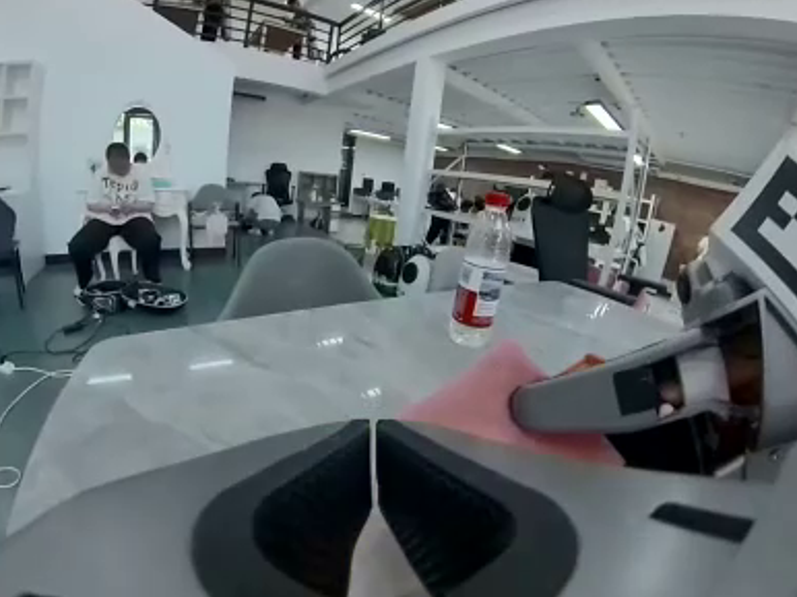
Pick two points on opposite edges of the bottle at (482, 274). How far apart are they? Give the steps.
Physical size ≈ 22.0 cm
Edge pixels: (466, 343), (501, 194)
Size in pixels = √((501 − 466)² + (343 − 194)²) = 153 px
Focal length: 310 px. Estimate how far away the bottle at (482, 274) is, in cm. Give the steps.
Depth = focal length × physical size ÷ size in pixels = 310 × 22.0 ÷ 153 = 44.6 cm
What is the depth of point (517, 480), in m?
0.064
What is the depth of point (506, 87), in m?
3.604
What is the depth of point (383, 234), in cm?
385.2
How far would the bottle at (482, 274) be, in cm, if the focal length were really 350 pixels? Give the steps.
Depth = focal length × physical size ÷ size in pixels = 350 × 22.0 ÷ 153 = 50.3 cm
